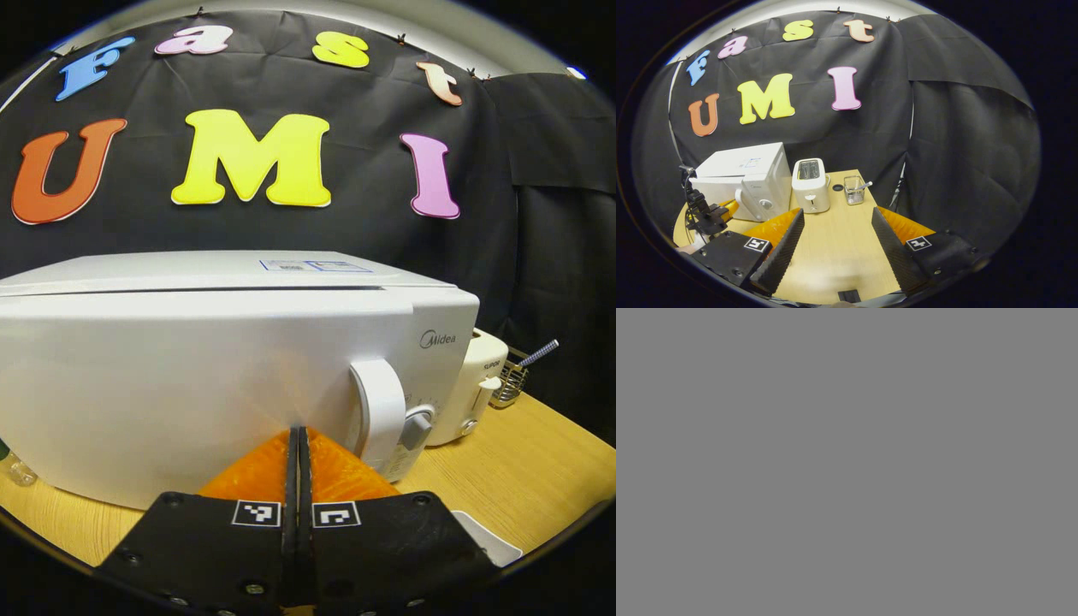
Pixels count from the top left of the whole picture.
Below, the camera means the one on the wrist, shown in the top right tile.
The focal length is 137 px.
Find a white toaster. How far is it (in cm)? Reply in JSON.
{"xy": [811, 185], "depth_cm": 44.4}
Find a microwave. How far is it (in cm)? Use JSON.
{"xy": [746, 179], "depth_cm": 33.6}
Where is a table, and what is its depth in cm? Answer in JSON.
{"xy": [835, 248], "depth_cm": 34.5}
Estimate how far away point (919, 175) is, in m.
0.778
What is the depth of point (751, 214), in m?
0.380
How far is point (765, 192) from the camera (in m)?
0.362
